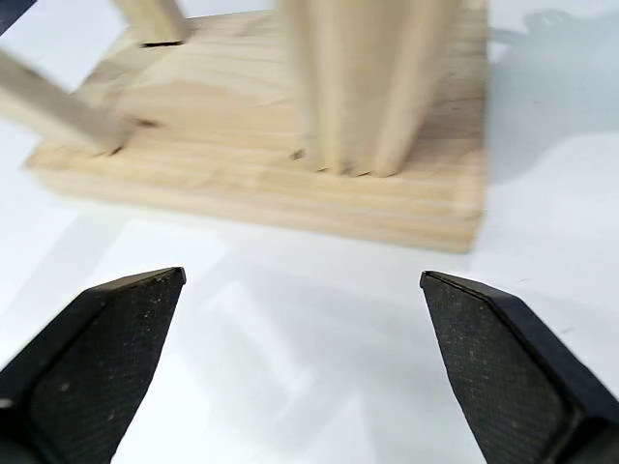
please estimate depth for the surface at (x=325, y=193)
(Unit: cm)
12.9 centimeters
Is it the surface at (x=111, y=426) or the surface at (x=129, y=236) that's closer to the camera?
the surface at (x=111, y=426)
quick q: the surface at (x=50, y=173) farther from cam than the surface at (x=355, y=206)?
yes
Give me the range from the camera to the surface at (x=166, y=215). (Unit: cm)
17.4 centimeters
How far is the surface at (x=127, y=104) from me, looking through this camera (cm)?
18.9 centimeters
